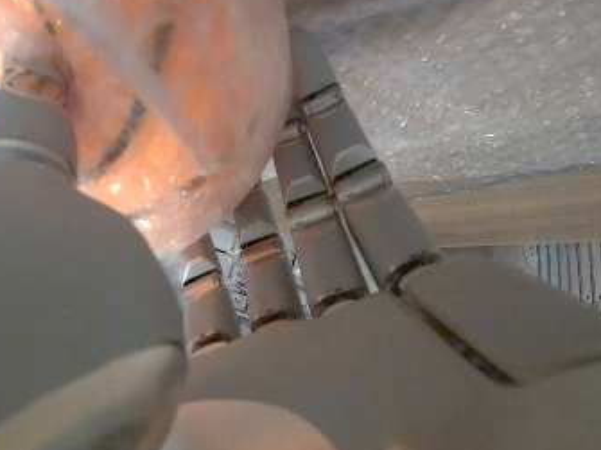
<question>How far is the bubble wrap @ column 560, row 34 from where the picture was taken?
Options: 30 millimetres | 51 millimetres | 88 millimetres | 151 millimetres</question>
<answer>151 millimetres</answer>
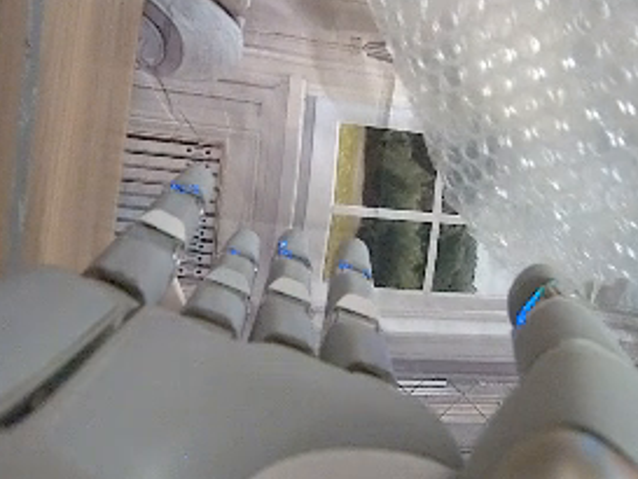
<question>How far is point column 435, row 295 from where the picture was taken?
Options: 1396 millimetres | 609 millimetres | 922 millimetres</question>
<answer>609 millimetres</answer>
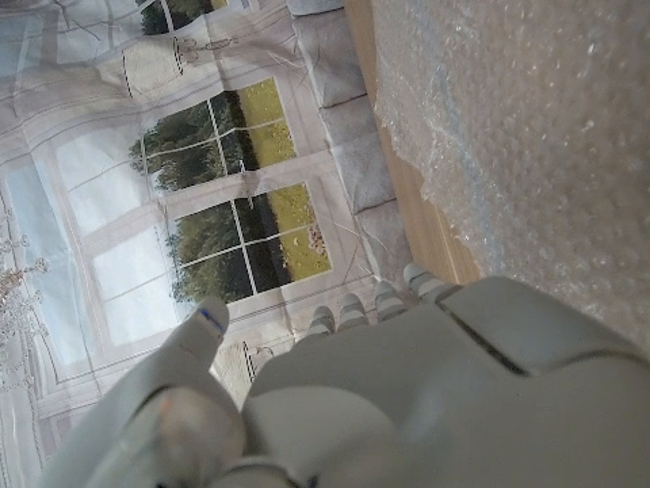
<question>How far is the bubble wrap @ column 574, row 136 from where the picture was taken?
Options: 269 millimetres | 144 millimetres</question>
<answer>144 millimetres</answer>
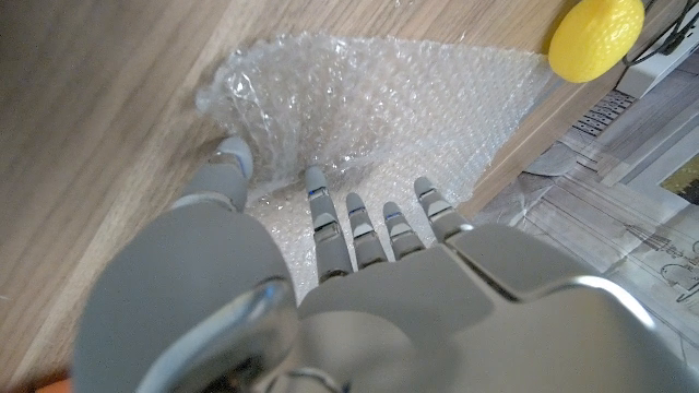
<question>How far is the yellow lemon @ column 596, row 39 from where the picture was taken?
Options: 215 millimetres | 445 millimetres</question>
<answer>215 millimetres</answer>
